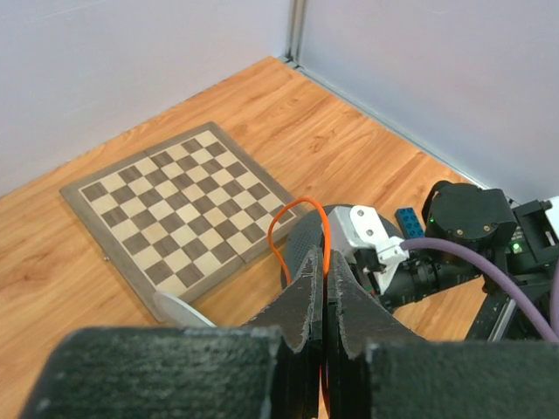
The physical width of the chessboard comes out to 290 mm.
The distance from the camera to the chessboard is 605 mm.
